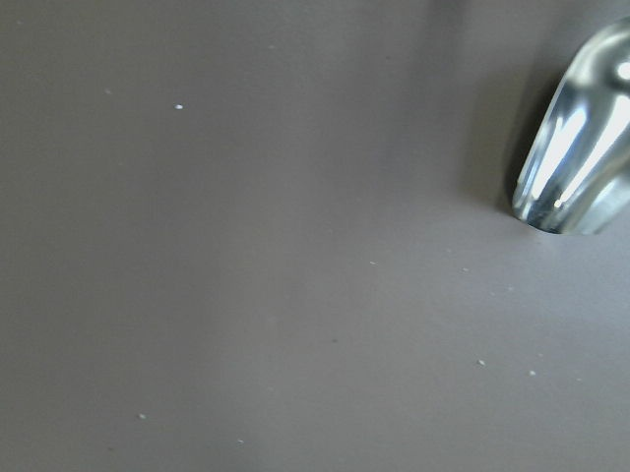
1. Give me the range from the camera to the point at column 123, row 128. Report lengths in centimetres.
Close to 28.5 centimetres.
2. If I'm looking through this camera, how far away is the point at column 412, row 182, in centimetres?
Roughly 31.0 centimetres.
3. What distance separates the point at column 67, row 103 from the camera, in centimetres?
Roughly 28.0 centimetres from the viewpoint.
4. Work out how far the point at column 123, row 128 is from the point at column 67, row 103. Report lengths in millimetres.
It comes to 36 millimetres.
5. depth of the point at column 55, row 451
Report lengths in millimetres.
Maybe 284 millimetres.
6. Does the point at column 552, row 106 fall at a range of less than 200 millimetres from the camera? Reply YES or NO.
NO.
